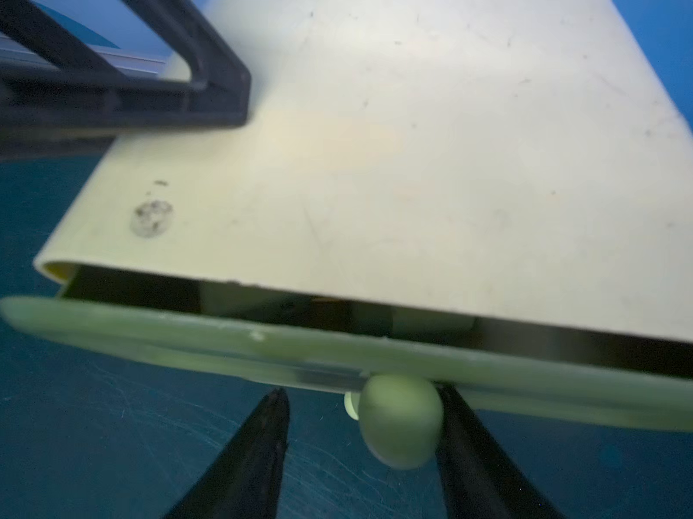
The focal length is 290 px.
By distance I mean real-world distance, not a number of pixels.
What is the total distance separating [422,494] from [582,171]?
23.8 centimetres

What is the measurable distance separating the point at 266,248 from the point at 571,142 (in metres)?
0.110

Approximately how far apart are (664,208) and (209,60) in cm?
14.3

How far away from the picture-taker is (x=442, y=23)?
0.132 meters

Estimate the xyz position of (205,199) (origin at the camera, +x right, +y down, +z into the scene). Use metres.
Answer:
(-0.039, -0.016, 0.081)

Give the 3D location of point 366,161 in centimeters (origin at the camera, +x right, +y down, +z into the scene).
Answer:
(0.6, -2.9, 9.1)

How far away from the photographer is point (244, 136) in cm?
9.1

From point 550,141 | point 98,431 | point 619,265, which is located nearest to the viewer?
point 619,265

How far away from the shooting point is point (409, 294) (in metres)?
0.074

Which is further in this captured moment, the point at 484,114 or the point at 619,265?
the point at 484,114

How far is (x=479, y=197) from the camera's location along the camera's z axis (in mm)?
88

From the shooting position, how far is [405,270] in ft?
0.252

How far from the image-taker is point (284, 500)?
223 millimetres

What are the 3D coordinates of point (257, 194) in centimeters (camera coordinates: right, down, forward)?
(-2.5, -1.8, 8.3)

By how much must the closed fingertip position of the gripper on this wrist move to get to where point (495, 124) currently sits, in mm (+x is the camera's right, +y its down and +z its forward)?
(48, -94, 8)

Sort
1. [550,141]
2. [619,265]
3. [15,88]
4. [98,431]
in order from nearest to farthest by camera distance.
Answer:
[15,88] → [619,265] → [550,141] → [98,431]

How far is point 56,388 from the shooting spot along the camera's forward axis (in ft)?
0.817

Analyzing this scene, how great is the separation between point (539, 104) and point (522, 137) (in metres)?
0.023

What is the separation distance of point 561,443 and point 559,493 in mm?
35

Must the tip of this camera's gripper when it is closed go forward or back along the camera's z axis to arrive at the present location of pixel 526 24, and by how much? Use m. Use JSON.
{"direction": "forward", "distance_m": 0.041}

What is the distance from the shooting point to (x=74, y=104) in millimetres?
65

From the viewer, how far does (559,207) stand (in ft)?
0.289

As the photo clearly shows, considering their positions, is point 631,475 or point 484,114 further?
point 631,475

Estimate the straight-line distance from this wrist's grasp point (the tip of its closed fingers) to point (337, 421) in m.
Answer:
0.172

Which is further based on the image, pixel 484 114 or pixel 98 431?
pixel 98 431

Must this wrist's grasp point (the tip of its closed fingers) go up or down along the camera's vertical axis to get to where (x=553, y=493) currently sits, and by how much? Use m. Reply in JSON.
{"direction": "down", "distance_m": 0.126}

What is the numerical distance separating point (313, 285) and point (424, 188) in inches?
1.73
